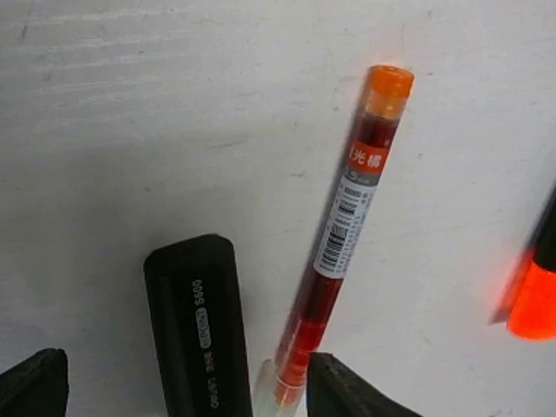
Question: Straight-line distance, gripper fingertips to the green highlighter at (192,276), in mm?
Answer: 22

